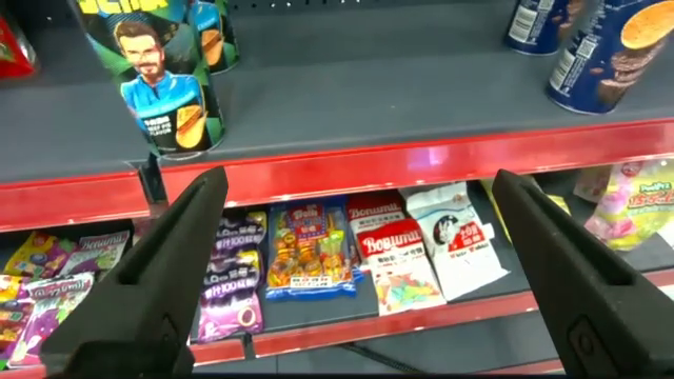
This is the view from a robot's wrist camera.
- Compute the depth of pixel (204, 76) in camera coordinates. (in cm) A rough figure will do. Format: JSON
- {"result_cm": 26}
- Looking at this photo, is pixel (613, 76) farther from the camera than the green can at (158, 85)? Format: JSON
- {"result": true}
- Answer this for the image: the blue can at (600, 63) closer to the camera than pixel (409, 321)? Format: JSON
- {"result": true}
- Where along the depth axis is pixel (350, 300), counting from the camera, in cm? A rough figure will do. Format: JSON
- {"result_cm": 63}
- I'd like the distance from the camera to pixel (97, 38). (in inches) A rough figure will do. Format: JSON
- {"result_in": 9}
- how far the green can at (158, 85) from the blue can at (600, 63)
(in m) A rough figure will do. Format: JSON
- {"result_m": 0.36}
